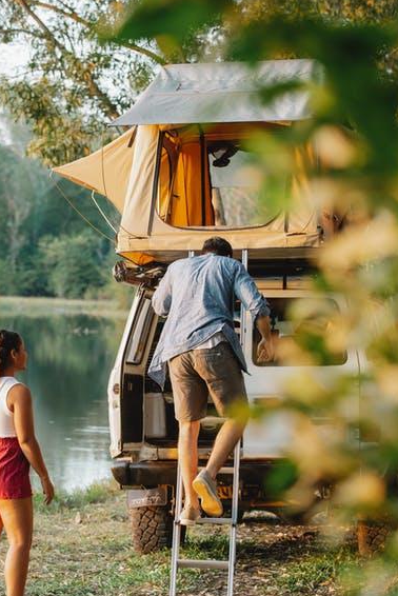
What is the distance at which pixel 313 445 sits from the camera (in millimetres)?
1022

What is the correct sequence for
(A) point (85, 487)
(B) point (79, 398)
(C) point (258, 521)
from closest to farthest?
(C) point (258, 521) < (A) point (85, 487) < (B) point (79, 398)

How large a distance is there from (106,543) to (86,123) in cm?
689

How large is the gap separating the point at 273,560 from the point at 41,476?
2583 millimetres

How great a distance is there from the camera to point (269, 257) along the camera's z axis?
805cm

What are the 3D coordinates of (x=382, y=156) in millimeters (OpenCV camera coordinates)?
(126, -97, 754)

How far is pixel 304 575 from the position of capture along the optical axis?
22.9 feet

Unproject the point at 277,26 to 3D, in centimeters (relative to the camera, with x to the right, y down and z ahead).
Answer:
(6, -20, 80)

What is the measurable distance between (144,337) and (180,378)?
127 cm

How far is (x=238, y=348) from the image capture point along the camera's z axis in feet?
21.6

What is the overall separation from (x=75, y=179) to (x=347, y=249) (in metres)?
8.85

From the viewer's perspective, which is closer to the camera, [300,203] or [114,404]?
[300,203]

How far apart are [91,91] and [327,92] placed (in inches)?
517

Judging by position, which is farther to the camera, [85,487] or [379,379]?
[85,487]

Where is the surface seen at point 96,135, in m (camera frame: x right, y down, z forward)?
(-1.30, -2.06, 13.87)

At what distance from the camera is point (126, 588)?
6.68 m

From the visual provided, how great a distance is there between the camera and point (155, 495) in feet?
24.3

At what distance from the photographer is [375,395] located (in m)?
1.01

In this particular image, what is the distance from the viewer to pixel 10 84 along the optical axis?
45.6 feet

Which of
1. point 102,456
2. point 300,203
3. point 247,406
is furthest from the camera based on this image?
point 102,456

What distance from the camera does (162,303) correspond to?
6.83 metres

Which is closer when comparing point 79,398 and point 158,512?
point 158,512

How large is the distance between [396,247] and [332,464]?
0.21m
